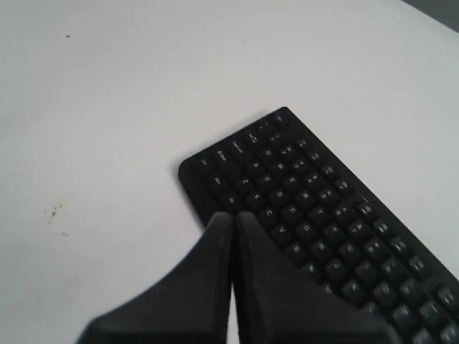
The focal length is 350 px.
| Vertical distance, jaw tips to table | 7.4 inches. |
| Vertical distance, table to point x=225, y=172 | 0.7 inches. |
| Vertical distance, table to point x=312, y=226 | 0.7 inches. |
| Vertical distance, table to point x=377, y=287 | 0.7 inches. |
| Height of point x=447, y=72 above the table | 0.0 inches. |
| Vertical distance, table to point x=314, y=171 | 0.7 inches. |
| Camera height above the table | 12.0 inches. |
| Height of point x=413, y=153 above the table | 0.0 inches. |
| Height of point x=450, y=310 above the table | 0.8 inches. |
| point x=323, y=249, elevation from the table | 0.8 inches. |
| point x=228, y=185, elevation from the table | 0.7 inches. |
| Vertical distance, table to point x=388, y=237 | 0.8 inches. |
